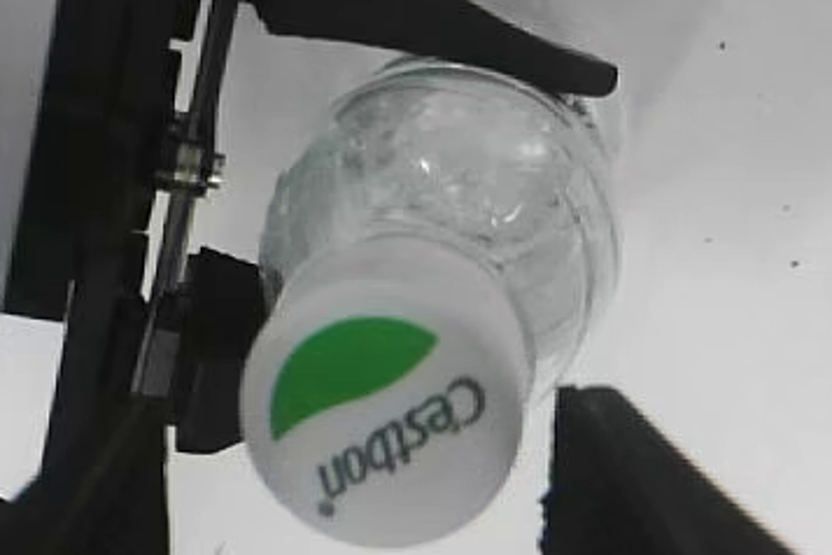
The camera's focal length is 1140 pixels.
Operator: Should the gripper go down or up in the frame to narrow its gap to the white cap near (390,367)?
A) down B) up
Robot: B)
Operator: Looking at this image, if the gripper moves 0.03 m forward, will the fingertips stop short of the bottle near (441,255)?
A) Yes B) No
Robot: B)
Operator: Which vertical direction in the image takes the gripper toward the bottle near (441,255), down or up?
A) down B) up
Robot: B)
